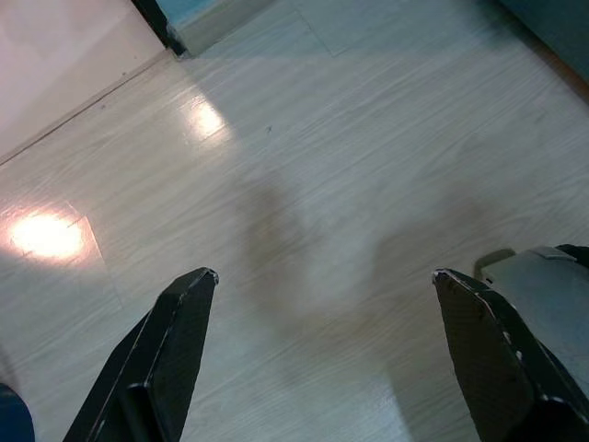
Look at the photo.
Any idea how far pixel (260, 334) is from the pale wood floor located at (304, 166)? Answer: 0.256 meters.
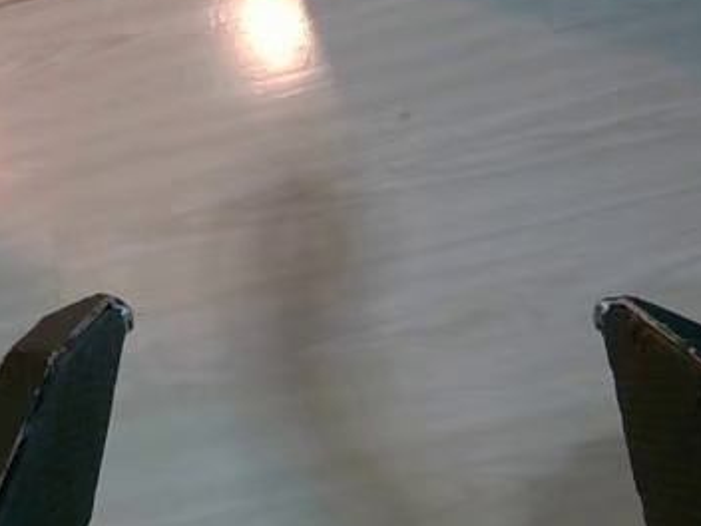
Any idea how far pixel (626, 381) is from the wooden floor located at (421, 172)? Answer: 0.636 meters.
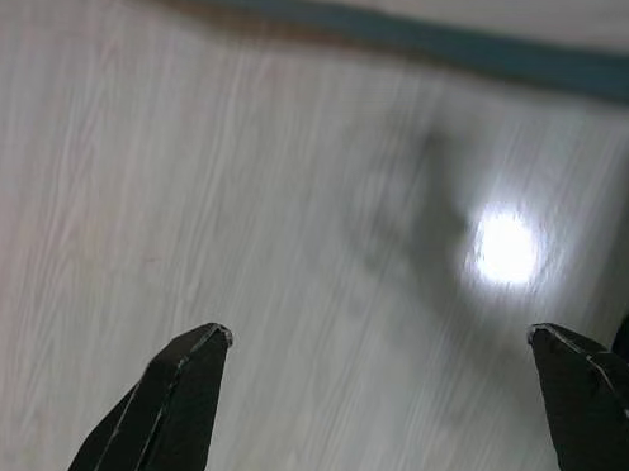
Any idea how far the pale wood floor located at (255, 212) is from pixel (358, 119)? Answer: 0.144 meters.
